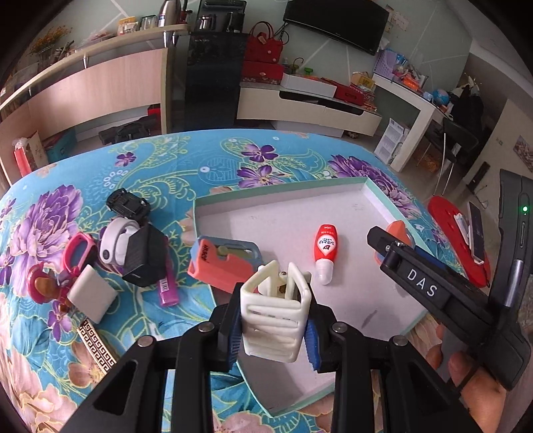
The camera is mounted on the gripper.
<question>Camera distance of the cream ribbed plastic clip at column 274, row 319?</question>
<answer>9.0 cm.</answer>
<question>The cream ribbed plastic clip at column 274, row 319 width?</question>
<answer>3.2 cm.</answer>
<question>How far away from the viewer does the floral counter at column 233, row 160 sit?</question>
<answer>32.2 cm.</answer>
